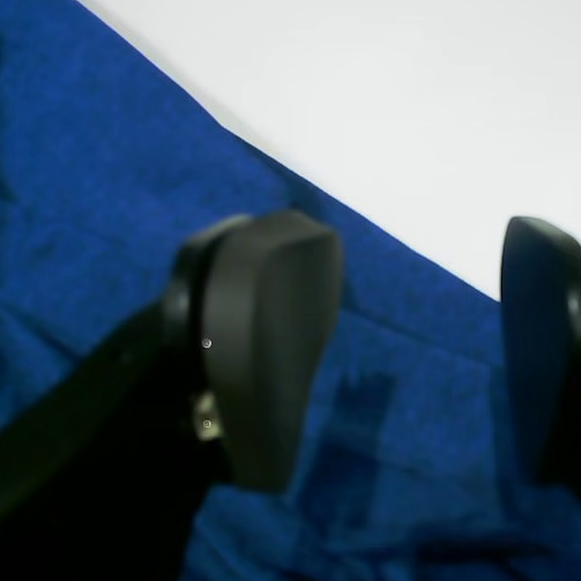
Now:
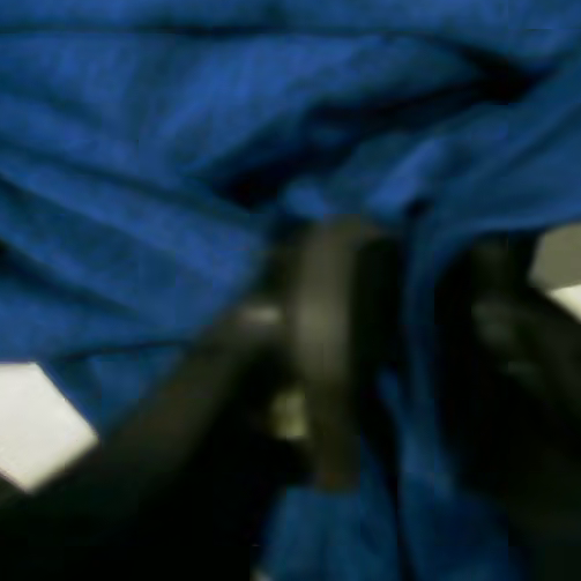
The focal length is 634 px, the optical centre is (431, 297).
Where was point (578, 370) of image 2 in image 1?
on the gripper
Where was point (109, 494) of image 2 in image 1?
on the gripper
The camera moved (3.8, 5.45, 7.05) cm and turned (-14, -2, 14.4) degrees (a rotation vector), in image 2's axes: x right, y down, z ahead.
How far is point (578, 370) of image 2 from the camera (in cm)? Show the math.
In image 1: it moves with the camera, so can't triangulate
Depth: about 7.8 cm
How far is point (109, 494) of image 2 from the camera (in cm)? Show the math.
In image 1: it moves with the camera, so can't triangulate
Depth: about 6.0 cm
